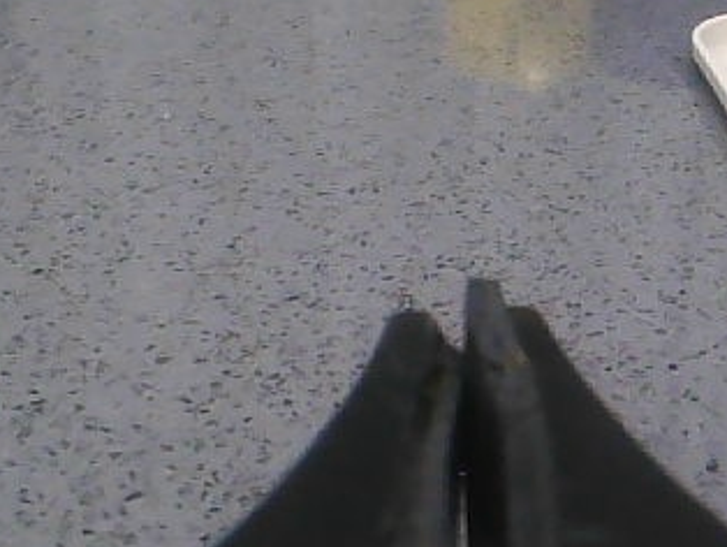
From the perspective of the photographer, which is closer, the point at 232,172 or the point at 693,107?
the point at 232,172

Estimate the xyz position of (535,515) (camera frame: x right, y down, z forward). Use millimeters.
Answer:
(12, 17, 82)

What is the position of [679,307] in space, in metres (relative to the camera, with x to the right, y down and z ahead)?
(0.077, 0.008, 0.277)

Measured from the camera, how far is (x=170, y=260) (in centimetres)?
30.4

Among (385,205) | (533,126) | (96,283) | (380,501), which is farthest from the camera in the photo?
(533,126)

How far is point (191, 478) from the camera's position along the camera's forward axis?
0.764ft

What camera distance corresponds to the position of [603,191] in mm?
330

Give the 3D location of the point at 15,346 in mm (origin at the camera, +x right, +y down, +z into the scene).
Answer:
(-79, 16, 274)

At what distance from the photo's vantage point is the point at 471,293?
0.406ft

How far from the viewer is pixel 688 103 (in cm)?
38.6

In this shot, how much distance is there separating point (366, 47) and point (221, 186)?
0.13 meters

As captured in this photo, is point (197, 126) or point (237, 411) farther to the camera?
point (197, 126)

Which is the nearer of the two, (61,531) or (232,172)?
(61,531)

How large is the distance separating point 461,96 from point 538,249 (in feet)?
0.35

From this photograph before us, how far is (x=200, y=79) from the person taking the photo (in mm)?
412

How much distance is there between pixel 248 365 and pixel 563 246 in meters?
0.09

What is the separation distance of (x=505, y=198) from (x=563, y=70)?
107 mm

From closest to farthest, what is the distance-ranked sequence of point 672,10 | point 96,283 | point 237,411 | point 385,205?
point 237,411 → point 96,283 → point 385,205 → point 672,10

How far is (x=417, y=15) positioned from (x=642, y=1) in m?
0.10

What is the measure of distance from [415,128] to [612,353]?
13.5 centimetres

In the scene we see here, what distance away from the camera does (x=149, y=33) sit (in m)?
0.46

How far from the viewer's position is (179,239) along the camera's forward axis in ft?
1.03

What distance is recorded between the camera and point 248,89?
40.5 cm
